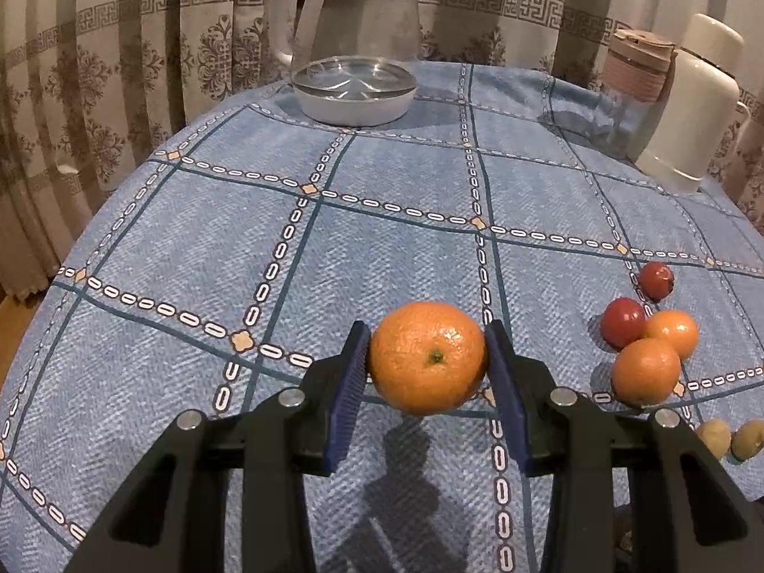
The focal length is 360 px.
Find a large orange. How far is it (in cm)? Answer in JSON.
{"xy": [426, 361], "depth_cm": 10.2}
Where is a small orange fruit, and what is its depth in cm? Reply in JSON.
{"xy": [672, 325], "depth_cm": 16.8}
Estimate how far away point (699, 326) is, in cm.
20.9
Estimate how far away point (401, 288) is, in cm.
20.1
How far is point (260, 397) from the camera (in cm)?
13.5
